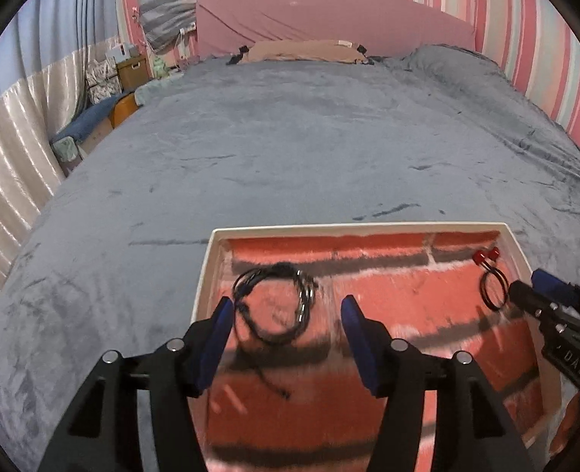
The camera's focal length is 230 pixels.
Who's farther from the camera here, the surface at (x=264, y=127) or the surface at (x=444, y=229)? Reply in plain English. Probably the surface at (x=264, y=127).
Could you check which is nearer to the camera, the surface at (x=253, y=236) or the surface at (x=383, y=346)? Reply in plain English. That would be the surface at (x=383, y=346).
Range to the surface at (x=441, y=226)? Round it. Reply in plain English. Depth: 20 centimeters.
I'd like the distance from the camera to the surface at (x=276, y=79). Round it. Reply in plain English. Roughly 63 centimeters from the viewpoint.
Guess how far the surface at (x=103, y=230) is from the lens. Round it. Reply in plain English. Close to 24 centimeters.
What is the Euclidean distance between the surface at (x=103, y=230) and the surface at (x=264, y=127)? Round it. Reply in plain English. Roughly 32 centimeters.
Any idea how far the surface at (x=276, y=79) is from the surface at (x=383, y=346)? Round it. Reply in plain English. About 78 centimeters.
